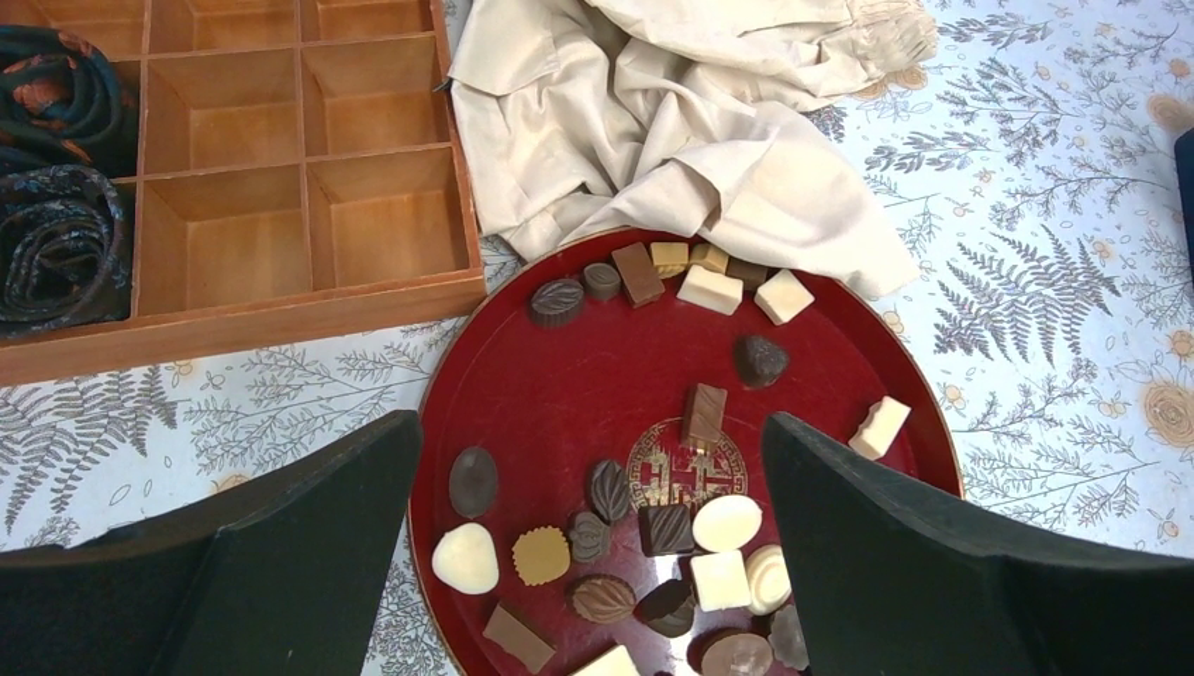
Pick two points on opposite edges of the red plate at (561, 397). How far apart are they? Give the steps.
Real span ≈ 29.4 cm
Edge pixels: (425, 594), (861, 301)
Apparent span = √((861 − 425)² + (594 − 301)²) = 525 px
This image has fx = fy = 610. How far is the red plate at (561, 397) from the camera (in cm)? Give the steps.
Depth = focal length × real span / apparent span = 610 × 29.4 / 525 = 34.2 cm
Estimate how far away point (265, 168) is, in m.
0.33
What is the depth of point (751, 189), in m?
0.37
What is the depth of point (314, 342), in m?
0.35
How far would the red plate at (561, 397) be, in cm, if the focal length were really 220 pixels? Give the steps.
Depth = focal length × real span / apparent span = 220 × 29.4 / 525 = 12.3 cm
